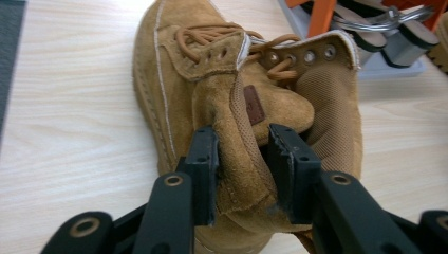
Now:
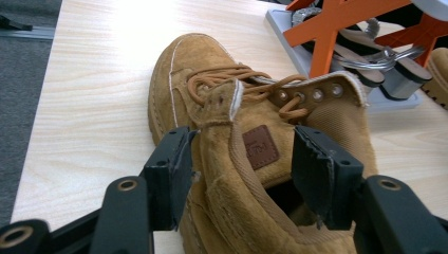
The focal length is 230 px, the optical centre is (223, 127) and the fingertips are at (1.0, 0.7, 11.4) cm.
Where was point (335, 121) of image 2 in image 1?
[325, 84]
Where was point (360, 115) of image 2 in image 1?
[351, 79]
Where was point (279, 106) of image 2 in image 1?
[268, 68]
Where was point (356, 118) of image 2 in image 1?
[347, 81]
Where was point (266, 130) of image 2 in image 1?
[254, 91]
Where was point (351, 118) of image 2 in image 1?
[341, 81]
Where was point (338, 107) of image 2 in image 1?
[329, 69]
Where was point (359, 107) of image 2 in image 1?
[351, 70]
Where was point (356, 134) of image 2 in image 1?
[345, 98]
